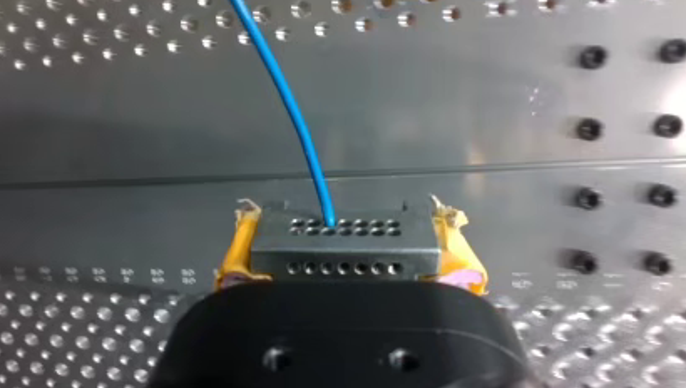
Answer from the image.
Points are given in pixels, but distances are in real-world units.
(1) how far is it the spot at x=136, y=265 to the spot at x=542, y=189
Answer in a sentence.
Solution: The spot at x=542, y=189 lies at a distance from the spot at x=136, y=265 of about 22.6 centimeters.
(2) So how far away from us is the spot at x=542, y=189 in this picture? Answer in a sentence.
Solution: The range from the camera to the spot at x=542, y=189 is 23.1 centimeters.
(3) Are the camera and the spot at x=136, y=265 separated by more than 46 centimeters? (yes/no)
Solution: no
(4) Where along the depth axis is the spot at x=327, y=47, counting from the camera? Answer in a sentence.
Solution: From the viewpoint of this photo, the spot at x=327, y=47 is 24.5 centimeters away.
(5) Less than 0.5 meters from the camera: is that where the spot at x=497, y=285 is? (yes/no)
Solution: yes
